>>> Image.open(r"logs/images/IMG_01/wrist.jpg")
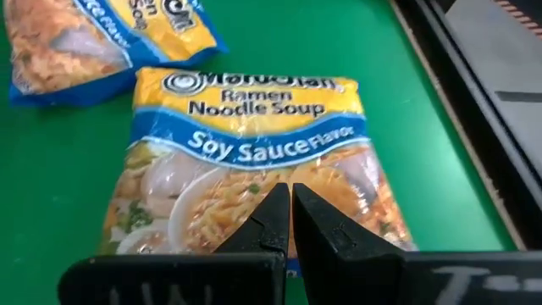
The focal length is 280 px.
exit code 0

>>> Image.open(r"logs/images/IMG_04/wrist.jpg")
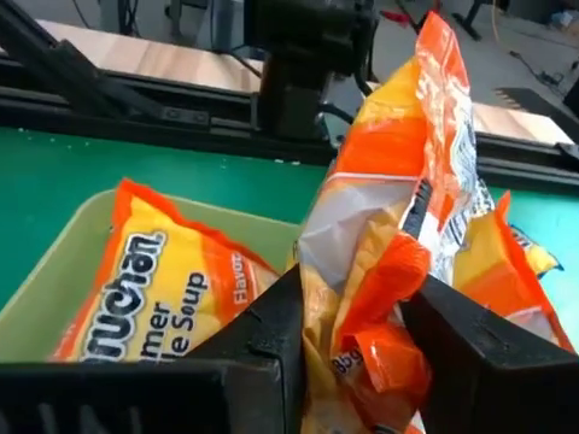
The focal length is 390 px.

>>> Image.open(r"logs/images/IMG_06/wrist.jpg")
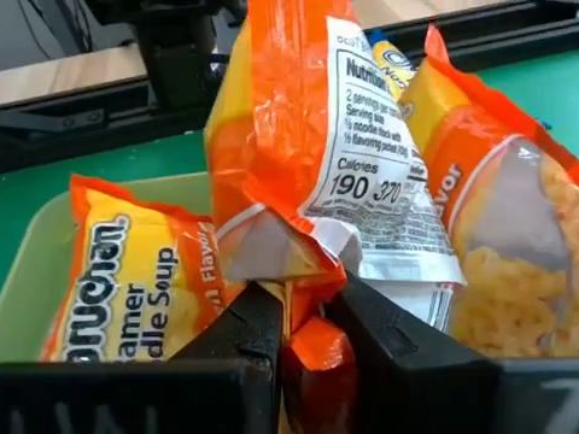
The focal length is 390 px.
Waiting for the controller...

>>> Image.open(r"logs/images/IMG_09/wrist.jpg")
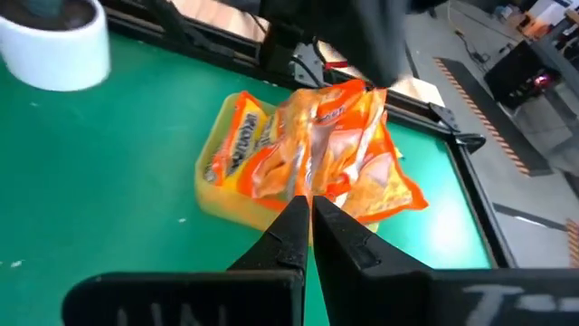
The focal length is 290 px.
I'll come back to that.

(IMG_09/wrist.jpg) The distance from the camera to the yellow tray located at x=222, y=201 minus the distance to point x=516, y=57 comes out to -242.2 cm.
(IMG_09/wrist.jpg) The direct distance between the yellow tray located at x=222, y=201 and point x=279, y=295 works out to 25.0 cm.
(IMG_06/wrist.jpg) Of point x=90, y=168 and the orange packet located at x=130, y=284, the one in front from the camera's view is the orange packet located at x=130, y=284.
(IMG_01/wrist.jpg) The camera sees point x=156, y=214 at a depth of 10.6 cm.
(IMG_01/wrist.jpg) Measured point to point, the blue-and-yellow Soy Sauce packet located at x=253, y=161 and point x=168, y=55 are 8.6 cm apart.
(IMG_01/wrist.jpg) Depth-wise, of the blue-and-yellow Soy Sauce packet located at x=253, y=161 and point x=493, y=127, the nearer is the blue-and-yellow Soy Sauce packet located at x=253, y=161.
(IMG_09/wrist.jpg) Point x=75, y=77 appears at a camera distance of 31.6 cm.
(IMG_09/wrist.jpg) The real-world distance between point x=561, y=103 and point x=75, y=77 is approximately 361.7 cm.
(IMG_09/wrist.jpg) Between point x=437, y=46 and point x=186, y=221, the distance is 347.1 cm.
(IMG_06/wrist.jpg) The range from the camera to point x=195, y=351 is 6.1 cm.
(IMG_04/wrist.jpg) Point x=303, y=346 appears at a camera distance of 7.8 cm.
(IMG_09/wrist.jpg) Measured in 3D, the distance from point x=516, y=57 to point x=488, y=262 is 313.4 cm.
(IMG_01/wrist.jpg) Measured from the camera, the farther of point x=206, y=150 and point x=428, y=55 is point x=428, y=55.
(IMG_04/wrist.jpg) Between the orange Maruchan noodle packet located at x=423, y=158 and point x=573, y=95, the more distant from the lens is point x=573, y=95.
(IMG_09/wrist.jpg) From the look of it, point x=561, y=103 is 265.1 cm from the camera.
